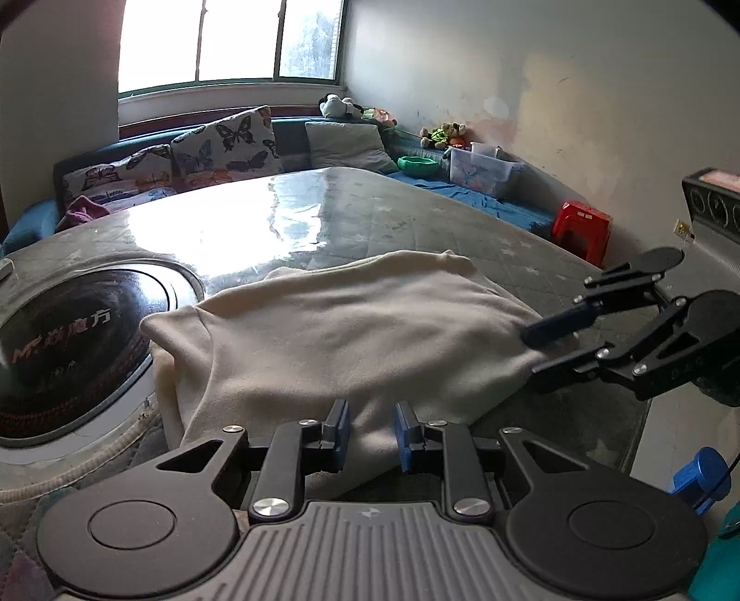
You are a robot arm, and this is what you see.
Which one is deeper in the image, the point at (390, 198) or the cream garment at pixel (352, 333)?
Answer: the point at (390, 198)
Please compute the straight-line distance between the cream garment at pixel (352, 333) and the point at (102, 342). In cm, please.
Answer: 19.9 centimeters
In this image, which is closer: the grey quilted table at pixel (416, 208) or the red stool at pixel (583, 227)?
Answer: the grey quilted table
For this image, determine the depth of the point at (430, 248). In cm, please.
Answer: 38.7 centimeters
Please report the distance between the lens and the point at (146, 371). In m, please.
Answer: 0.196 meters
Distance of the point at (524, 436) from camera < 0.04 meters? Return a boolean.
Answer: false
